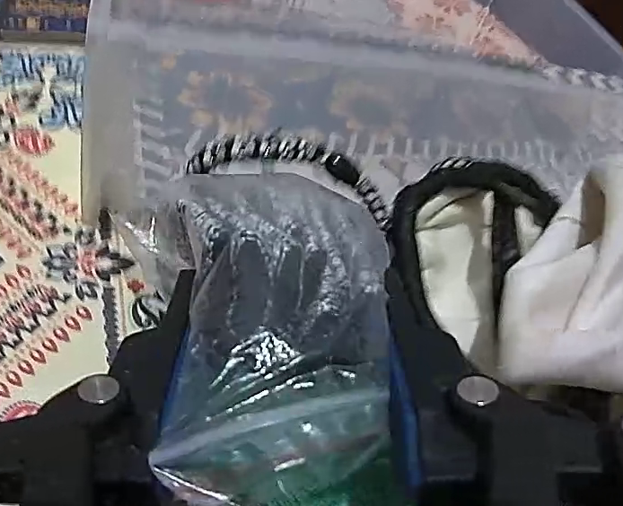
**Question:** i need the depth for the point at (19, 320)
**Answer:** Approximately 149 millimetres.

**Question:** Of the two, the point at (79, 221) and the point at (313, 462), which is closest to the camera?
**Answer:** The point at (313, 462).

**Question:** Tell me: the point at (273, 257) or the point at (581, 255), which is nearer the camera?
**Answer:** The point at (273, 257).

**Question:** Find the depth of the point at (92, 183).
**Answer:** Approximately 167 millimetres.

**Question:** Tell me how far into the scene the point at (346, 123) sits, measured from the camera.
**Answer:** Approximately 172 millimetres.

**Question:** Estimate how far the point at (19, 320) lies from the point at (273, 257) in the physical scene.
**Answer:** Approximately 86 millimetres.

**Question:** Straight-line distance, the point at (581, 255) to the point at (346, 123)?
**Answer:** Approximately 83 millimetres.

